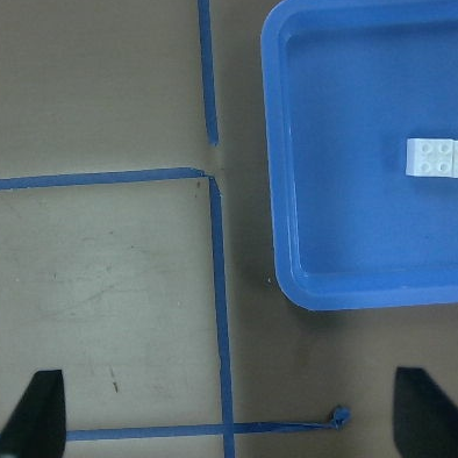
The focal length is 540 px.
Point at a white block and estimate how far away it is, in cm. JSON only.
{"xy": [428, 155], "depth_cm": 46.0}
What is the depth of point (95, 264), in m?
0.50
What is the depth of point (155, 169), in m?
0.49
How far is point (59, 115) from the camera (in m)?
0.49
